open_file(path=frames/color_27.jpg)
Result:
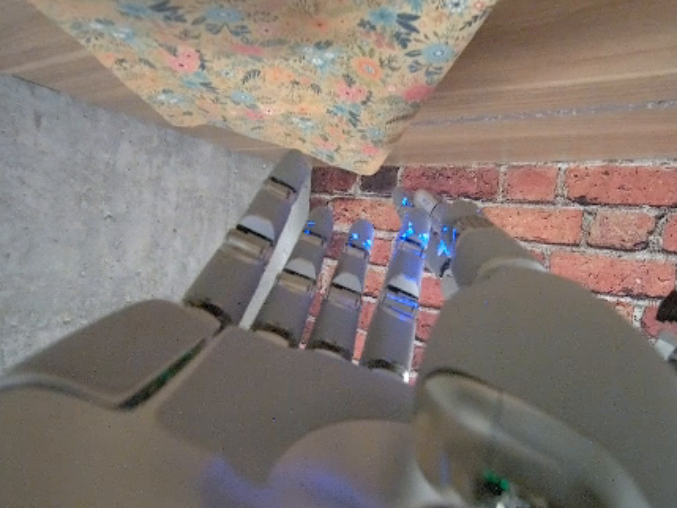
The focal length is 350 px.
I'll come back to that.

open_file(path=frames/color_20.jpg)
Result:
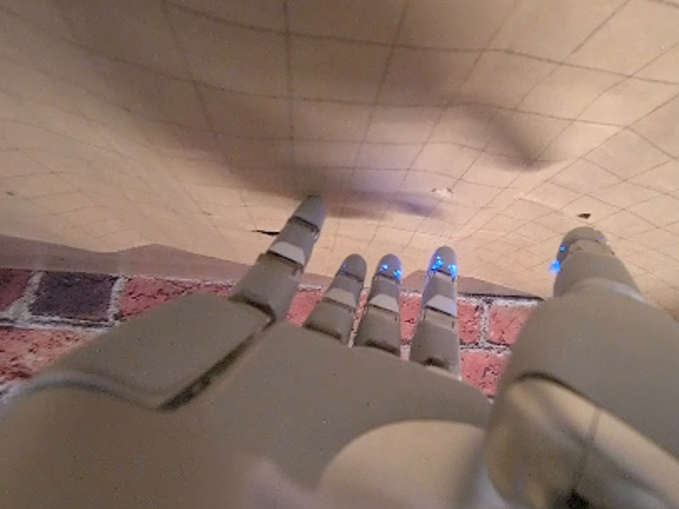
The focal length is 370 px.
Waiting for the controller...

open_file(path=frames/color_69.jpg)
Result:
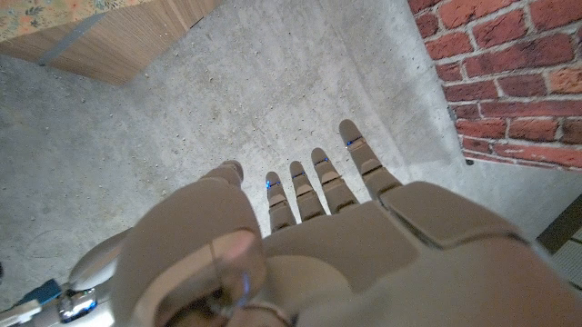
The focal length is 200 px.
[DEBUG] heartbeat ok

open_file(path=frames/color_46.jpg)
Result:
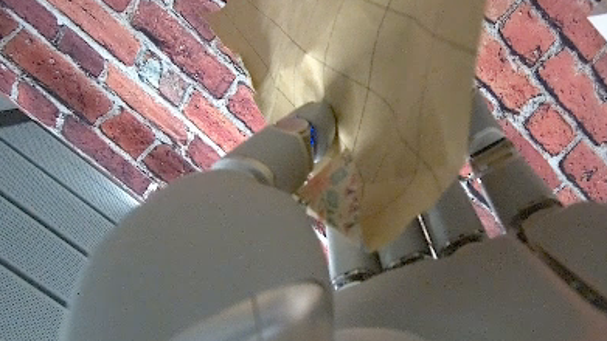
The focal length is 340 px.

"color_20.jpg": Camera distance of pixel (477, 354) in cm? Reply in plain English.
I'd estimate 51.0cm.
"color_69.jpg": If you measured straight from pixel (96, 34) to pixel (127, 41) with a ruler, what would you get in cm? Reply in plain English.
About 7.1cm apart.
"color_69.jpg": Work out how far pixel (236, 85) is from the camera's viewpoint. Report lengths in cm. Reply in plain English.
Around 57.8cm.
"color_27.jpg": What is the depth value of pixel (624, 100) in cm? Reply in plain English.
It's 33.4cm away.
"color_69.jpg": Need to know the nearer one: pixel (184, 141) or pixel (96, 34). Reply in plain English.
Closer: pixel (96, 34)
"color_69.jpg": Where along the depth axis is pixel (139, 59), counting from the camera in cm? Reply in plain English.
It's 46.8cm away.
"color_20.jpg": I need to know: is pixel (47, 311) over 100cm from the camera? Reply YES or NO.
NO.
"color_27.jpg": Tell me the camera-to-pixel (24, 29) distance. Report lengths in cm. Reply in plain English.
Depth: 30.5cm.
